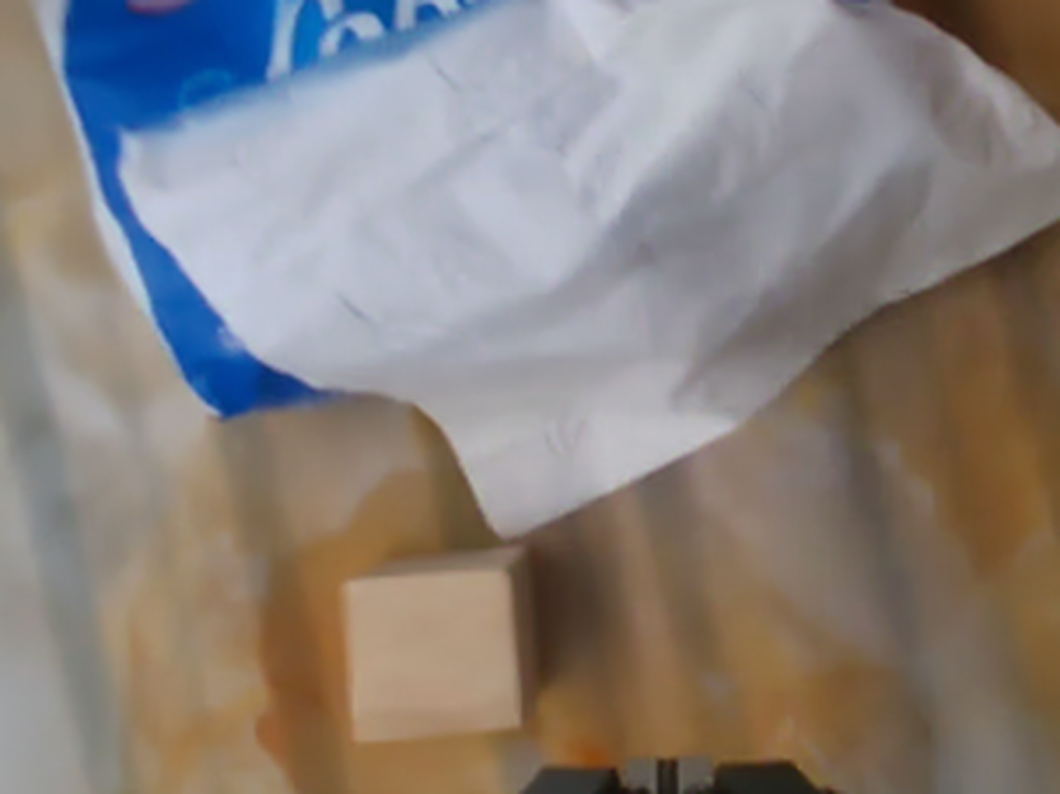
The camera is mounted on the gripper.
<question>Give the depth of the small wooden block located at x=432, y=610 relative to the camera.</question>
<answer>Approx. 287 mm.</answer>
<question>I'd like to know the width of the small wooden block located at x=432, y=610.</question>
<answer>Approx. 33 mm.</answer>
